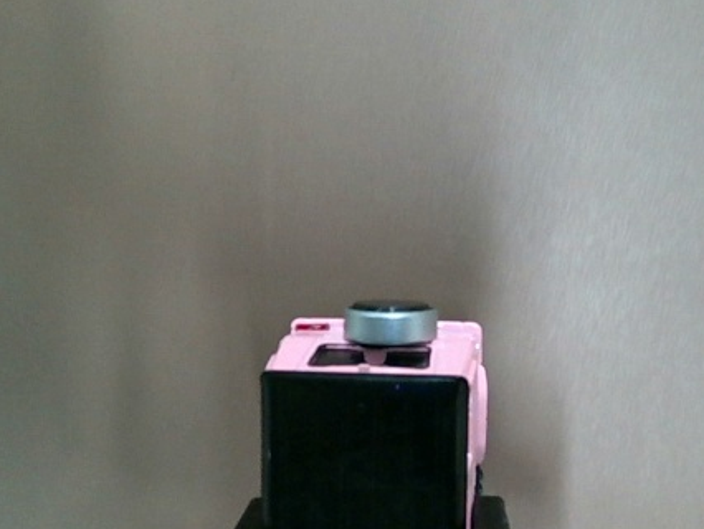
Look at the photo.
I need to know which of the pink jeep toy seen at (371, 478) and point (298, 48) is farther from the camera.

Point (298, 48), by depth.

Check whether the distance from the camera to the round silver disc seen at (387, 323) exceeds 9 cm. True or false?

True

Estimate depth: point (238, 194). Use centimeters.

Depth: 17.8 cm.

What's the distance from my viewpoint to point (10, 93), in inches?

7.4 in from the camera.

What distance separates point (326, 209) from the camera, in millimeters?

Close to 174 mm.

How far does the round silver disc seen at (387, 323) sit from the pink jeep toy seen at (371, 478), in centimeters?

It comes to 3.1 cm.

